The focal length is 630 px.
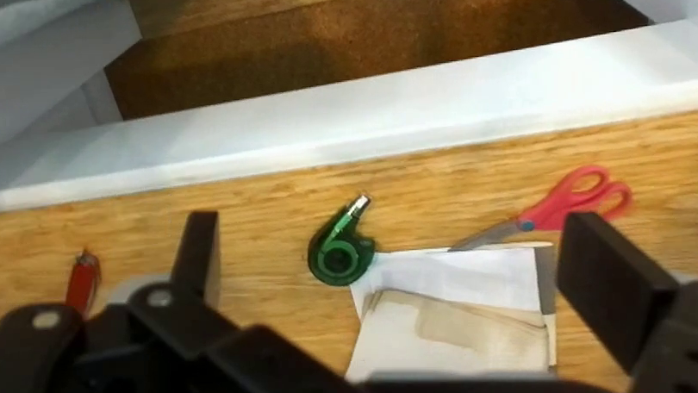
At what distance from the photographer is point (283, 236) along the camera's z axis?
20.65 inches

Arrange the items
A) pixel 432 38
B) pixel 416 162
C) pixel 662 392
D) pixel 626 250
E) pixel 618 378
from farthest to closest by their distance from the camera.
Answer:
pixel 432 38
pixel 618 378
pixel 416 162
pixel 626 250
pixel 662 392

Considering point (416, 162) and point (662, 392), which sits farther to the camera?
point (416, 162)

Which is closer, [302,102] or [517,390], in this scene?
[517,390]

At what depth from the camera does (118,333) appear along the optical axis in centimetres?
11.0

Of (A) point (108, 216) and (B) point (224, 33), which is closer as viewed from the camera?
(A) point (108, 216)

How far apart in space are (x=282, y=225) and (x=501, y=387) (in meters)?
0.43

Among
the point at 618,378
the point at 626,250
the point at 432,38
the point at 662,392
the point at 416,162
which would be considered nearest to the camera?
the point at 662,392

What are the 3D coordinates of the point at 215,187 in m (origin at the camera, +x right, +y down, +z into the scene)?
(-0.109, -0.007, 0.509)

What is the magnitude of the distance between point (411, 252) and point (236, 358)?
437mm

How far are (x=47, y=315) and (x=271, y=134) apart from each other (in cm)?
43.1

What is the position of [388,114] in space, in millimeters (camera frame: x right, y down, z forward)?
(31, -66, 512)

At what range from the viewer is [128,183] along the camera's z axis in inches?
20.47

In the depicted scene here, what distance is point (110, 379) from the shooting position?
110 mm

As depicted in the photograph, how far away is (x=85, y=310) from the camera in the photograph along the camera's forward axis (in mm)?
556

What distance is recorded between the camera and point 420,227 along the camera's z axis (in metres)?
0.51

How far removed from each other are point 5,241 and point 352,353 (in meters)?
0.33

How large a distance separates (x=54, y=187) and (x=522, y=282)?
0.40 meters

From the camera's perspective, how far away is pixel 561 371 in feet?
1.88

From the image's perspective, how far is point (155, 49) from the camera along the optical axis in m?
1.29

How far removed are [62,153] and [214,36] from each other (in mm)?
733

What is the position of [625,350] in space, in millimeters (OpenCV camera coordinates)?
(56, 32, 141)

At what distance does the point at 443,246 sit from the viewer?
20.50 inches
